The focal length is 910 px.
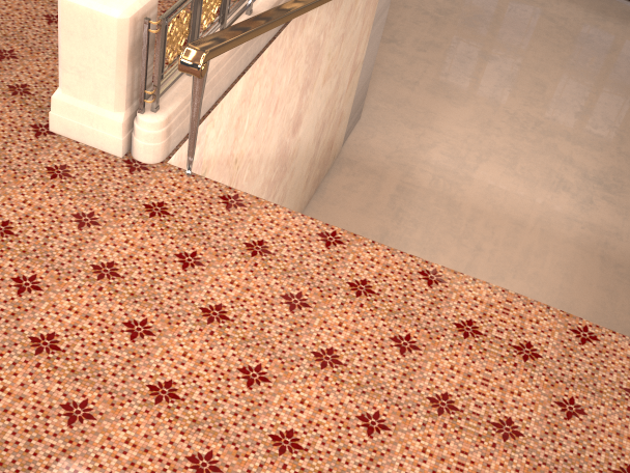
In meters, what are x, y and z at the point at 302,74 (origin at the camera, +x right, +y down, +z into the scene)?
(-0.10, -1.29, 7.48)

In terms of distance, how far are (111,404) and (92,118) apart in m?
1.82

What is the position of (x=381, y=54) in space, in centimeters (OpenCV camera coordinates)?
(91, -246, 1281)

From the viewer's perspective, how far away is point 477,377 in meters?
4.26

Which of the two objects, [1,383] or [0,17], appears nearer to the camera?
[1,383]

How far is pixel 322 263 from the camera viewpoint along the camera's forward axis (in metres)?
4.67

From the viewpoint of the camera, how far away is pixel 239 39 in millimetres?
4900

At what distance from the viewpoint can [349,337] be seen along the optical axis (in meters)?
4.31

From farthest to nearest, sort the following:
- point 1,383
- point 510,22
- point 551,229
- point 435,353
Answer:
1. point 510,22
2. point 551,229
3. point 435,353
4. point 1,383

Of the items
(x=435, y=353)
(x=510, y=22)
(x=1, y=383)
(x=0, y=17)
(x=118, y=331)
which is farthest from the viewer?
(x=510, y=22)

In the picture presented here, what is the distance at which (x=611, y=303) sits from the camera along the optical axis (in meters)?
9.67

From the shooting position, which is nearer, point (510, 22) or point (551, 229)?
point (551, 229)

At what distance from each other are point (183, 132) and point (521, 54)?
939cm

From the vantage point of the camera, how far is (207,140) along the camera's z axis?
5652 mm

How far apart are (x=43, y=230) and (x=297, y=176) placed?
15.0 ft

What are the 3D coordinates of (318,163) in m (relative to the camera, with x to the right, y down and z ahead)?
(0.04, -0.75, 9.70)

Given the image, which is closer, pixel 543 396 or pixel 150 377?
pixel 150 377

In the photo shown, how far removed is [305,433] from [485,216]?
22.9ft

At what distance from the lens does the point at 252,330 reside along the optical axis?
13.9 ft

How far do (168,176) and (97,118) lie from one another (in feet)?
1.56

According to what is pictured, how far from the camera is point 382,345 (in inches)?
169

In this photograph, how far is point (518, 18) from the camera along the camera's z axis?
47.6 feet

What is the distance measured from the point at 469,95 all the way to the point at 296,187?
4304 millimetres
